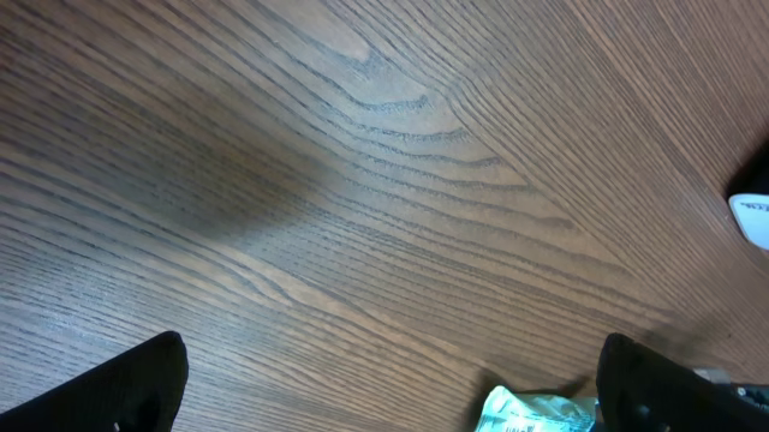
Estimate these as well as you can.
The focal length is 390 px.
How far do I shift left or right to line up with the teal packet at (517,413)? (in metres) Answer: right: 0.106 metres
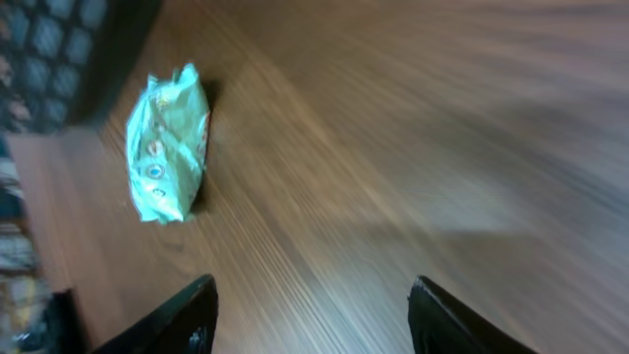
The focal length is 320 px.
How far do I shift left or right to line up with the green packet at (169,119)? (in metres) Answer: left: 0.105 metres
